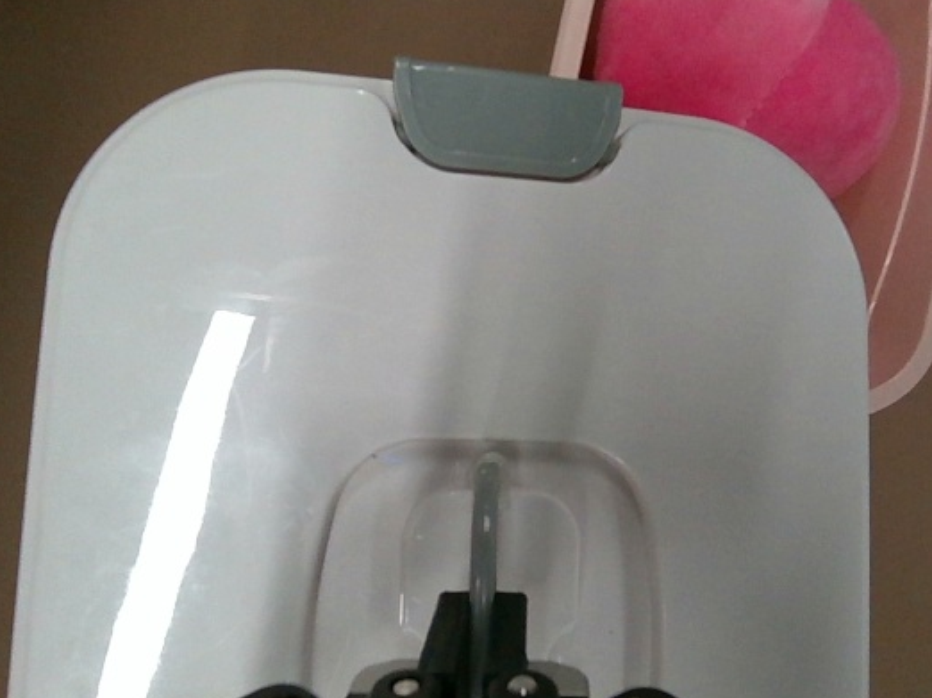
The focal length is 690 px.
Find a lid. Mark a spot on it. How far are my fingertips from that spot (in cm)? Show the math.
Where the fingertips would meet: pixel (479, 635), depth ≈ 16.4 cm
Lid: pixel (306, 386), depth ≈ 17.9 cm
Ahead = object depth − fingertip depth = 17.9 − 16.4 = 1.5 cm
Right of the fingertips ≈ -4.6 cm
Down from the fingertips ≈ -5.9 cm
Distance = √(ahead² + right² + down²) = √(1.5² + (-4.6)² + (-5.9)²) = 7.6 cm
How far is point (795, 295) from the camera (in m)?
0.20
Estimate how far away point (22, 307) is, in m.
0.41
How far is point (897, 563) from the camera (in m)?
0.51
